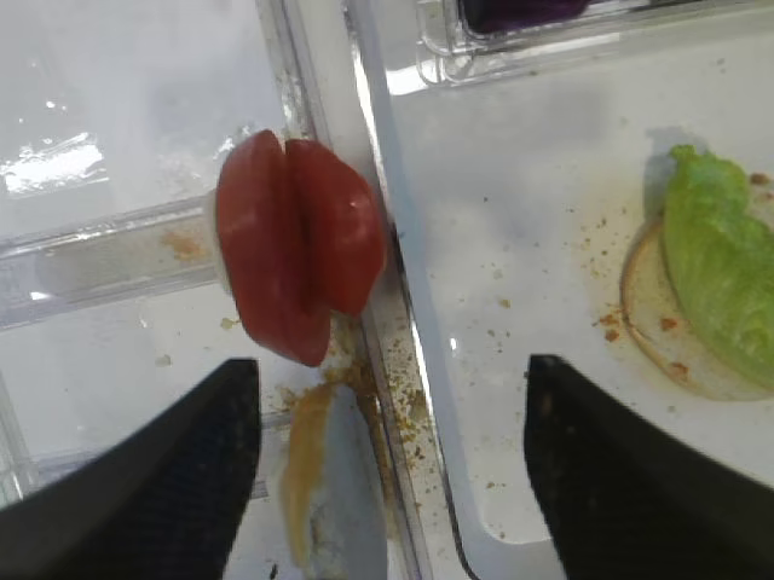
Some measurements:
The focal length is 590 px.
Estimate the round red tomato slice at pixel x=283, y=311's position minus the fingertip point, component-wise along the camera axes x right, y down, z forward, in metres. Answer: (-0.034, -0.013, 0.063)
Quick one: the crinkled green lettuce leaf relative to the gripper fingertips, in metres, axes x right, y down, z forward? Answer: (0.119, -0.033, 0.096)
